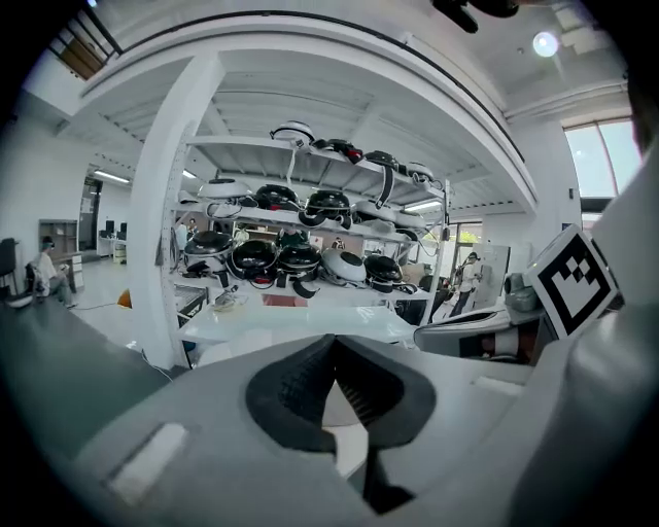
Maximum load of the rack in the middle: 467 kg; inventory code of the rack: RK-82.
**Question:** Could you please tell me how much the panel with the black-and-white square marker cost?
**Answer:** I'm afraid the photo doesn't show what the marker panel cost.

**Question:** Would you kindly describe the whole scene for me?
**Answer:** This is a wide, fisheye view of a bright indoor workspace with white walls, a curved upper level and a window on the right. A white rack in the middle holds rows of rounded black and white devices, and a few people can be seen in the background. A gripper with black fingers fills the lower part of the view.

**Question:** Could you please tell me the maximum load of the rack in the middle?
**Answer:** 467 kg

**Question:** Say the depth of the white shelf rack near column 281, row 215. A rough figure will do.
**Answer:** ~79 cm

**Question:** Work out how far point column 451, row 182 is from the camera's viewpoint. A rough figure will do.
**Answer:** ~215 cm

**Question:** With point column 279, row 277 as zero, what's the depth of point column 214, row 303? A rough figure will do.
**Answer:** ~30 cm

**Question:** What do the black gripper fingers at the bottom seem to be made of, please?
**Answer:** Apparently rubber or flexible plastic

